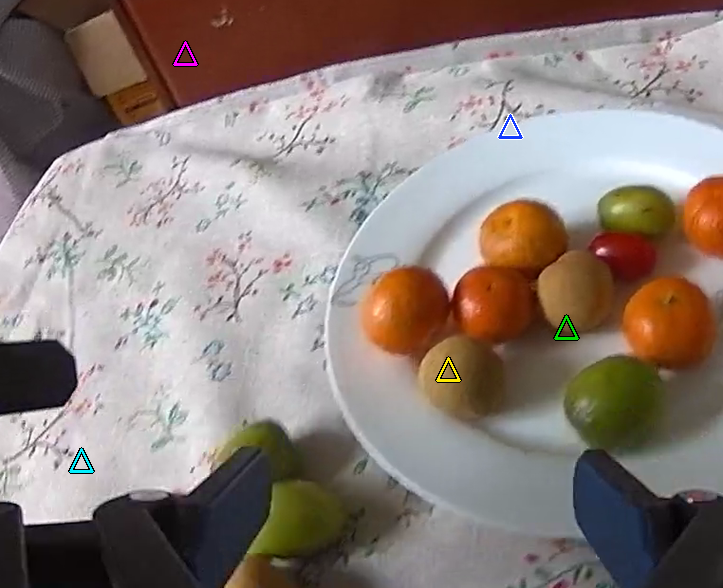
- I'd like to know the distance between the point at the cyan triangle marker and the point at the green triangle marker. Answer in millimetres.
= 217
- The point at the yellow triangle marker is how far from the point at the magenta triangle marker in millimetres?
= 292
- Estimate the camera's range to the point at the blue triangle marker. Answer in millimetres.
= 323
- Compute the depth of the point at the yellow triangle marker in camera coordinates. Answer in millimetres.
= 232
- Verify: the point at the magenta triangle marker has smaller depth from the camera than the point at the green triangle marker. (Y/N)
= N
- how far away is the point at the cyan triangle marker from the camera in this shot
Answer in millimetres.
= 296
